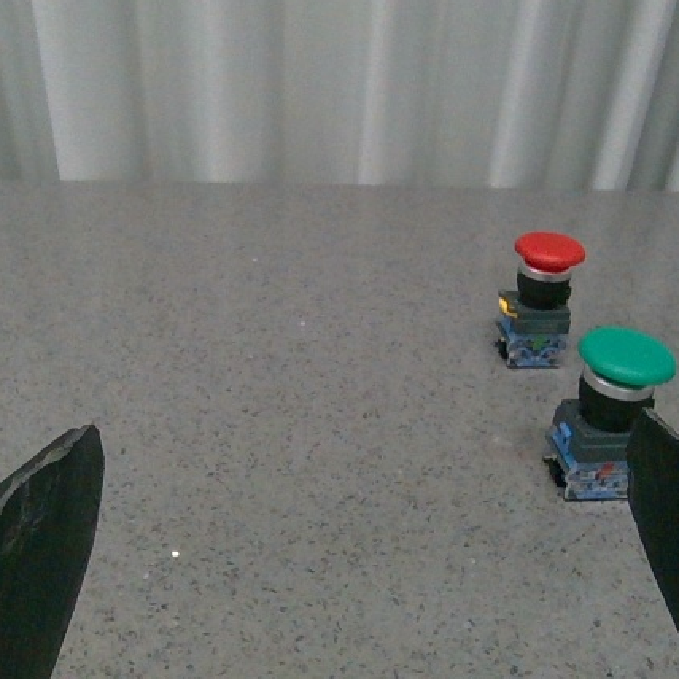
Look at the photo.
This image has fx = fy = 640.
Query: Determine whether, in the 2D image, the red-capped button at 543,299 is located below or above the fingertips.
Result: above
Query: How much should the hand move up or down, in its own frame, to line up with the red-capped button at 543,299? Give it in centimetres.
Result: down 11.2 cm
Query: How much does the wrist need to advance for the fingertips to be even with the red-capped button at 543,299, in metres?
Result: 0.245 m
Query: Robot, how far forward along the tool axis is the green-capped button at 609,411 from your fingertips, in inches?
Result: 5.4 in
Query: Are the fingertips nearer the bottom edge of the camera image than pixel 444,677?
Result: no
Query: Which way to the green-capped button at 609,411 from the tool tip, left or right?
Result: right
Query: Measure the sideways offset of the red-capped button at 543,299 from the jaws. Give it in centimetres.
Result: right 13.6 cm
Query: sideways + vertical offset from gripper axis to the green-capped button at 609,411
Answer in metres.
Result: right 0.129 m, down 0.108 m
